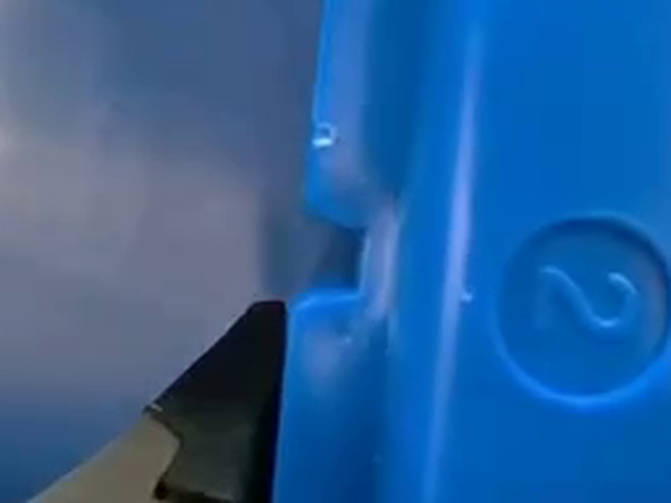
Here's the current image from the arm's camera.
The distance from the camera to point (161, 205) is 9in.
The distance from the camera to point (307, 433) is 3in.
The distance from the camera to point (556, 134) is 2in.
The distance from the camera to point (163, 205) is 9in.
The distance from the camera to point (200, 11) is 9in.
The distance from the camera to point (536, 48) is 2in.
